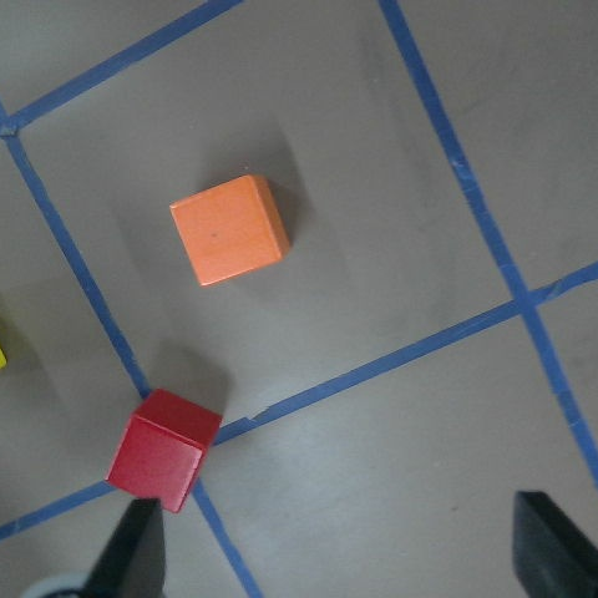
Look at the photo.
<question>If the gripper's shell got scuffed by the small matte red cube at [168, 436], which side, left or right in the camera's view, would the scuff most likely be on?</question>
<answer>left</answer>
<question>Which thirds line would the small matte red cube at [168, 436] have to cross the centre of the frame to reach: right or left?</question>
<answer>right</answer>
